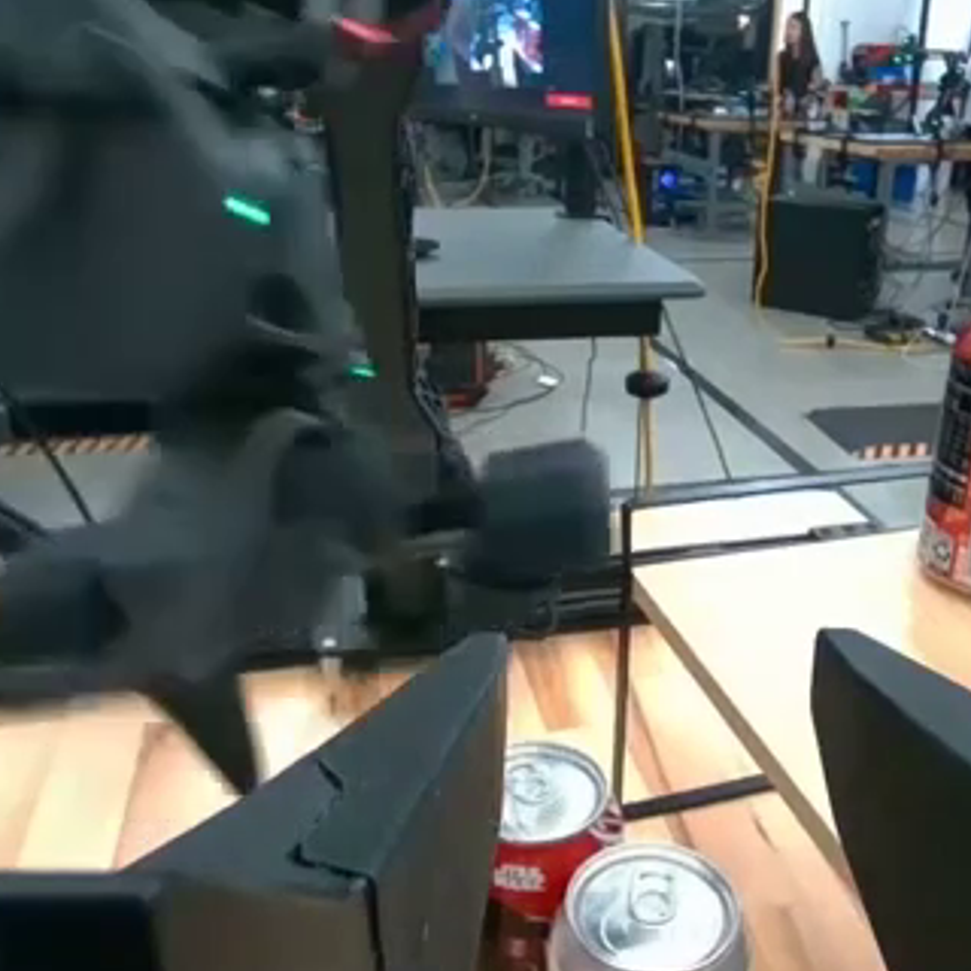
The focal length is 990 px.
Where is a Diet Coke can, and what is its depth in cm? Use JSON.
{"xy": [650, 942], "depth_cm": 29.7}
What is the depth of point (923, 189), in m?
4.844
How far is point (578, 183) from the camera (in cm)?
135.1
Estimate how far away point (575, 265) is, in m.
1.115
